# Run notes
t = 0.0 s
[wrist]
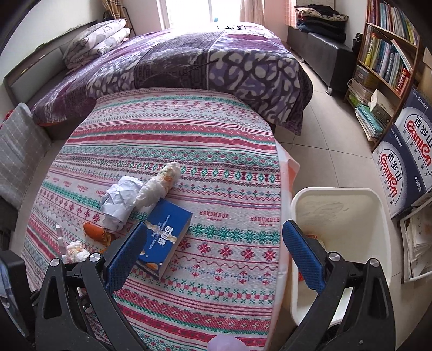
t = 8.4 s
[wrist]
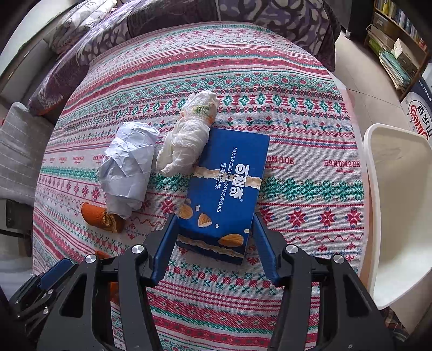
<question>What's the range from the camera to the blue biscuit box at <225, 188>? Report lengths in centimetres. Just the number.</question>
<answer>12.0</answer>
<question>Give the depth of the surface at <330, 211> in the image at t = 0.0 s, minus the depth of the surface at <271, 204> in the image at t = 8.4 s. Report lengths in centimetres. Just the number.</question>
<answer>16.1</answer>
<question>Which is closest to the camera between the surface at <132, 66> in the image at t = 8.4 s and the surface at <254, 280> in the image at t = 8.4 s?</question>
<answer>surface at <254, 280> in the image at t = 8.4 s</answer>
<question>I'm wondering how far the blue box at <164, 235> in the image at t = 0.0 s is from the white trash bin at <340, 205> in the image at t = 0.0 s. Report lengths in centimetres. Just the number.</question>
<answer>32.6</answer>
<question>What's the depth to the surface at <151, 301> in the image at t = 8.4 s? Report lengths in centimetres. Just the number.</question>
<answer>12.3</answer>
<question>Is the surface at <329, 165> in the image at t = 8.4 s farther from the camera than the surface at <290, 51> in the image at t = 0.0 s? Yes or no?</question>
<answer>no</answer>
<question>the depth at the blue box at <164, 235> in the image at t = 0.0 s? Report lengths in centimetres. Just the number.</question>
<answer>19.9</answer>
